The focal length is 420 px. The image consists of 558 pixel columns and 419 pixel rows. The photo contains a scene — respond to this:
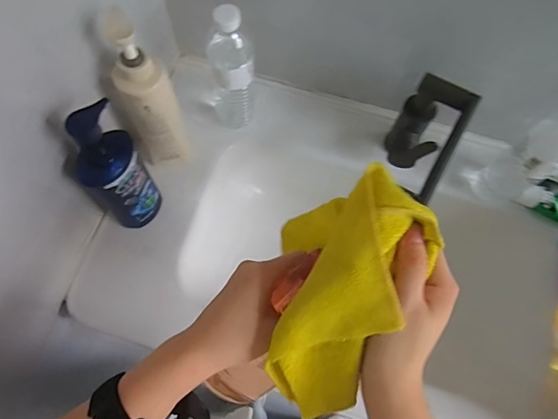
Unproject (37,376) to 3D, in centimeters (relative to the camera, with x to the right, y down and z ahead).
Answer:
(-32.7, 22.6, 55.4)

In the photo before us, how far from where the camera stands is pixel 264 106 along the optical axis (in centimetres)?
68.9

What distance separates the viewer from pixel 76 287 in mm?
598

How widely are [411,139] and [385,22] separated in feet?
0.60

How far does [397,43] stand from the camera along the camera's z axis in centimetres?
64.6

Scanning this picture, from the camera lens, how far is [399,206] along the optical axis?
293 mm

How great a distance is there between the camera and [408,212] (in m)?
0.29

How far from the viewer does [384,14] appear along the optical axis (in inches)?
24.95

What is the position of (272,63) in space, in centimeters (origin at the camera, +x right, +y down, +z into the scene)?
(-1.1, -24.0, 68.4)

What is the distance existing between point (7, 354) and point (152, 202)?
26.0 centimetres

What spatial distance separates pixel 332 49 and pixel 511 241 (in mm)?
414

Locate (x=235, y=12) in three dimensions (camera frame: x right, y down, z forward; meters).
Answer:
(-0.053, -0.235, 0.496)

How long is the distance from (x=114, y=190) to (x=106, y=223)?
0.15 metres

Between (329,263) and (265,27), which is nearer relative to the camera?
(329,263)

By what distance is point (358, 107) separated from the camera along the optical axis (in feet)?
2.31

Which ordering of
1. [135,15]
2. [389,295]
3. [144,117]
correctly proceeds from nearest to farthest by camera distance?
[389,295], [144,117], [135,15]

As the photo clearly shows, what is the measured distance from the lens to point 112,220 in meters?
0.63

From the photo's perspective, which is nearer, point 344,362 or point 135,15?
point 344,362

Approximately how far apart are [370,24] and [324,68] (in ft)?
0.31

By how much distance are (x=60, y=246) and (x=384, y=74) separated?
54.2 cm

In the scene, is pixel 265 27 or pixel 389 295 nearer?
pixel 389 295

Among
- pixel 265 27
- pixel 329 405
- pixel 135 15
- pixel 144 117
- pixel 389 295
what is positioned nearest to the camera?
pixel 389 295

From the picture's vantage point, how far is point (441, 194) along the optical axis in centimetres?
73.0
